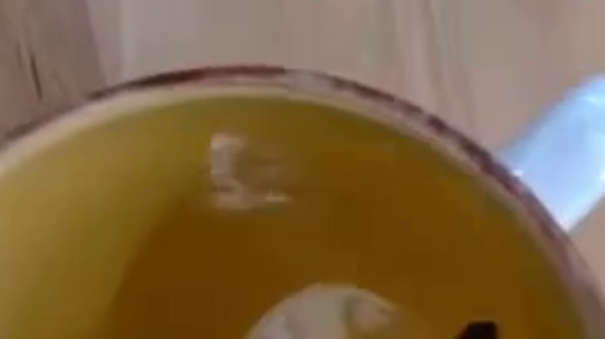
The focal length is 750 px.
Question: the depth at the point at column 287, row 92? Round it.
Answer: Depth: 9 centimetres.

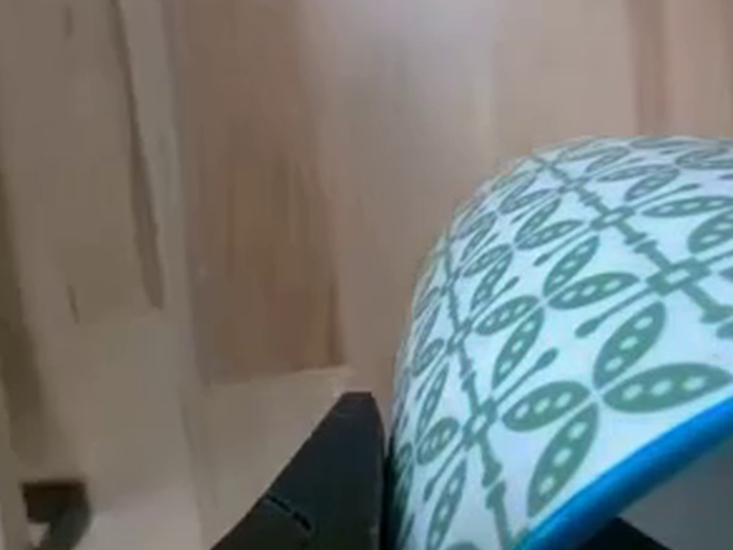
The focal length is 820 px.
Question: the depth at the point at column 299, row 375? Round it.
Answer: Depth: 21 centimetres.

